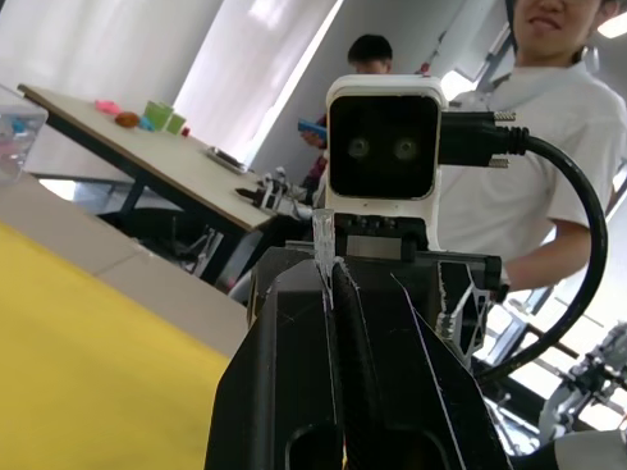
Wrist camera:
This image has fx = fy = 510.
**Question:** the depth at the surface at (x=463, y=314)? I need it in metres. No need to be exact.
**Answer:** 0.18 metres

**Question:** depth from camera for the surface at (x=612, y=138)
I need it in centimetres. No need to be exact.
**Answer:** 95 centimetres

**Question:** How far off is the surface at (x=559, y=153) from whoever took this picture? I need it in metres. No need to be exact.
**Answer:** 0.20 metres

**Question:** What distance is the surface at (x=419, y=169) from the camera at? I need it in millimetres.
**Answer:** 196 millimetres

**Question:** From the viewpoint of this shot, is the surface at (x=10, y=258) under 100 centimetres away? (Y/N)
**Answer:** Y

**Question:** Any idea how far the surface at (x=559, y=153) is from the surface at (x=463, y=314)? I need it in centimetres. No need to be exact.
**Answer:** 8 centimetres

